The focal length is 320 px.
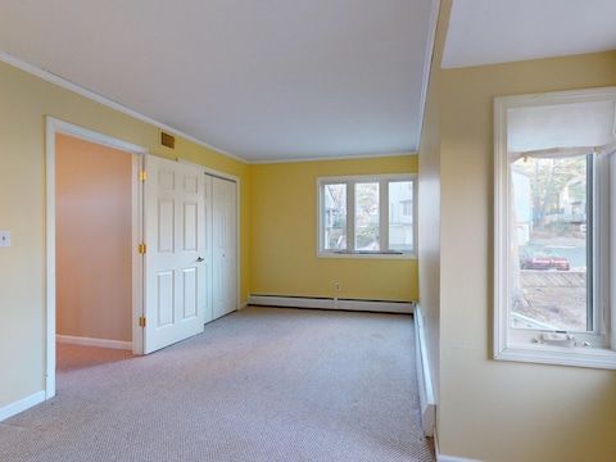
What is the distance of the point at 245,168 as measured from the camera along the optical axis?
544 centimetres

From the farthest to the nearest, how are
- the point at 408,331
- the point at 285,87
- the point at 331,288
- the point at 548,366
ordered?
the point at 331,288 → the point at 408,331 → the point at 285,87 → the point at 548,366

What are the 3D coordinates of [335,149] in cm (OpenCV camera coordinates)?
(42, -118, 460)

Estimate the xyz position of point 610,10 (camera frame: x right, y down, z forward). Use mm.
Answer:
(1155, -841, 1104)

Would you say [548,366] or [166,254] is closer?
[548,366]

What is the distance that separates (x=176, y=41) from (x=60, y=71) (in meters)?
1.10

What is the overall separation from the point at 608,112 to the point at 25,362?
3871mm

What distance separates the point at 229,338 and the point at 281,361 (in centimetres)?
102

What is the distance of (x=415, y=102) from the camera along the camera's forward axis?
287 cm

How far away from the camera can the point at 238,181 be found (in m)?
5.21

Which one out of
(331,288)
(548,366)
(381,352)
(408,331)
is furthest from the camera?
(331,288)

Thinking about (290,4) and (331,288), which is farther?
(331,288)

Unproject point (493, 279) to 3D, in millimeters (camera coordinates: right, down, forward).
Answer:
(930, 240, 1504)

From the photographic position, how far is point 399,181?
15.7ft

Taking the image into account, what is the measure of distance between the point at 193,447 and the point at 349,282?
3.36 meters

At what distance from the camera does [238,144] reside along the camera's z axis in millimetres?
4453

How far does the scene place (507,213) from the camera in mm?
1499

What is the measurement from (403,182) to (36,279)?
426 centimetres

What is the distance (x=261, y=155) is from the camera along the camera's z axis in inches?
200

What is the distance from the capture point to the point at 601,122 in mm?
1368

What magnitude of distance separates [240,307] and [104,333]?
1911 millimetres

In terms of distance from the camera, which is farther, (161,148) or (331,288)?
(331,288)

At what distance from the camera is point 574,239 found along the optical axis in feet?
4.88
